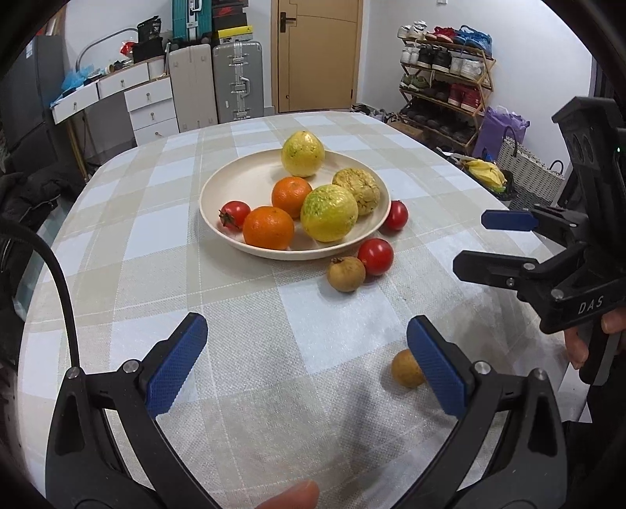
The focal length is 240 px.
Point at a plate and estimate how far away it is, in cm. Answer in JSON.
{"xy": [249, 179], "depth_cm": 32.9}
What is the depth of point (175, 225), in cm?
26.5
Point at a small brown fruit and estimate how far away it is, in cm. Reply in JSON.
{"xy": [346, 273], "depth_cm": 20.2}
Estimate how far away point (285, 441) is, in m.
0.123
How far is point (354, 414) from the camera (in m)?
0.138
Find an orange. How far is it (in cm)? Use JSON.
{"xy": [268, 227], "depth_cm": 22.8}
